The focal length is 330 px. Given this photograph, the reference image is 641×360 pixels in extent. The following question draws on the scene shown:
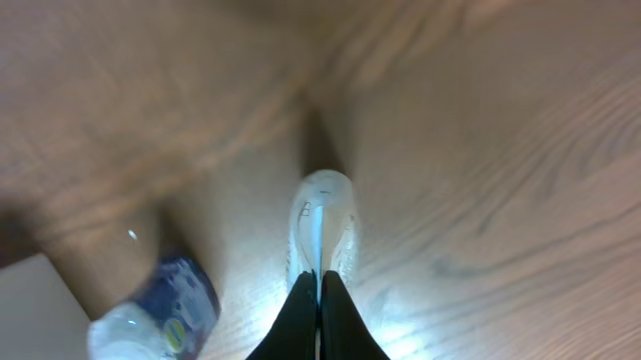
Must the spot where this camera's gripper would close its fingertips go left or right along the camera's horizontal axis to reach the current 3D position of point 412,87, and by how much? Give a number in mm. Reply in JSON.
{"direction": "right", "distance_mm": 86}

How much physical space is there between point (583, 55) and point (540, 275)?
0.212 meters

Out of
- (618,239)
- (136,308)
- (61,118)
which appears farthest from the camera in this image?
(618,239)

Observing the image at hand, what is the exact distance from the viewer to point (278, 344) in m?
0.061

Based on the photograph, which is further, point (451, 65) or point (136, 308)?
point (451, 65)

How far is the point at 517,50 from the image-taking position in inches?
11.57

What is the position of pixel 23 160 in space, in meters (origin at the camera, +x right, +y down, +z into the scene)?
(-0.268, -0.017, 0.293)

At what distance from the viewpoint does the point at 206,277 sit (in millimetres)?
308

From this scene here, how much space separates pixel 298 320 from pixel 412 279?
10.77 inches

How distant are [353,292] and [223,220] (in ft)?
0.466

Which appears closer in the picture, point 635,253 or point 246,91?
point 246,91

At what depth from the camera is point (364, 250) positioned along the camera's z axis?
311 mm

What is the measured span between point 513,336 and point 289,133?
0.302m

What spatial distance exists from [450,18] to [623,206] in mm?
248

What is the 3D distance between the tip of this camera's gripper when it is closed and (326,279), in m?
0.009

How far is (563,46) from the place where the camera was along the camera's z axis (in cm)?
29.4

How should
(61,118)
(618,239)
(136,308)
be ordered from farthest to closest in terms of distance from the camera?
(618,239), (61,118), (136,308)

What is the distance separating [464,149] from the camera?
0.303 meters

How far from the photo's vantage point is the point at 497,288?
320 mm

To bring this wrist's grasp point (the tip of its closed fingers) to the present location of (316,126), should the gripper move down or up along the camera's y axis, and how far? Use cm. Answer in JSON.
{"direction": "up", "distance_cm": 8.3}

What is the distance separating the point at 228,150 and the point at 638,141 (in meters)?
0.386

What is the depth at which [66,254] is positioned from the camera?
0.304 m

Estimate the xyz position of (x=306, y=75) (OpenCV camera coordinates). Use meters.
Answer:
(-0.009, -0.093, 0.292)

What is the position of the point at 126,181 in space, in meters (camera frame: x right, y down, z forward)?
(-0.176, 0.003, 0.298)

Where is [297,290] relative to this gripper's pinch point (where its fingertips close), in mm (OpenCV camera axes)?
(-5, -6, -12)

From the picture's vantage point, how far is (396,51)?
29.2cm

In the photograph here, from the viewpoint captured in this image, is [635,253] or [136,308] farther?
[635,253]
